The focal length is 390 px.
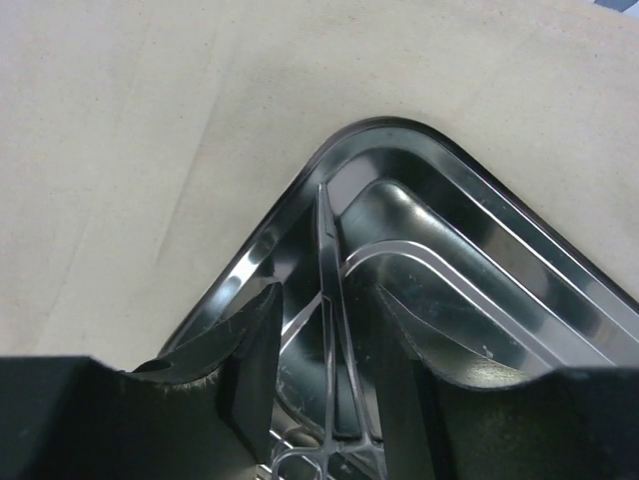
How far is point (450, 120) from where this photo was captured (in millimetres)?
145

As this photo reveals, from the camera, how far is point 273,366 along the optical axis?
0.388ft

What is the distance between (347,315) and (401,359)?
0.271 ft

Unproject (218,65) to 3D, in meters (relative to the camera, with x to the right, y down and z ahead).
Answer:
(-0.041, -0.068, 0.148)

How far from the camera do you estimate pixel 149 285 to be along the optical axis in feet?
0.544

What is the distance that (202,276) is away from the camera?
163mm

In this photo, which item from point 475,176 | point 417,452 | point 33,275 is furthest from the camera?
point 33,275

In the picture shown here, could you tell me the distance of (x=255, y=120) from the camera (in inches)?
5.92

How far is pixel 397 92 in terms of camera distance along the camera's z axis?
14.5 centimetres

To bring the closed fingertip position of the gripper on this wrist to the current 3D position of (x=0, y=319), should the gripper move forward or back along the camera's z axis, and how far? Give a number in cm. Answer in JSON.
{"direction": "forward", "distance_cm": 2.5}

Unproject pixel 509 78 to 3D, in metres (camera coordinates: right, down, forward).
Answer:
(0.066, -0.061, 0.141)

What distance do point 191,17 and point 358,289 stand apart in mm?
122

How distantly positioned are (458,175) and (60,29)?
0.534 ft

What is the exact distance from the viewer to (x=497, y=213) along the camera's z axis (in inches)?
5.87

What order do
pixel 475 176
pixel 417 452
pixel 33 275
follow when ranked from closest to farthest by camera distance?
pixel 417 452 < pixel 475 176 < pixel 33 275

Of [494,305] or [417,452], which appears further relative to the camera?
[494,305]

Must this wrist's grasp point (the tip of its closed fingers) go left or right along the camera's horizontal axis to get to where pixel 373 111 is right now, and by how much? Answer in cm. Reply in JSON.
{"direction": "right", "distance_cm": 1.9}

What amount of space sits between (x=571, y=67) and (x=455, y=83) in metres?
0.041

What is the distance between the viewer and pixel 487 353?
0.160m

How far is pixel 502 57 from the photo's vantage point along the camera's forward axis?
140 mm

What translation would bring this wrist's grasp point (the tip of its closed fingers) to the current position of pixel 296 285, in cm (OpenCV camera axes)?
(-1.1, -0.2, 1.0)

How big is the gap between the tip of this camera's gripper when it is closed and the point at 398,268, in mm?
32

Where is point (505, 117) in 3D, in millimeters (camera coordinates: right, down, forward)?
(66, -47, 144)

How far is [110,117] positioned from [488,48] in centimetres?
14.6
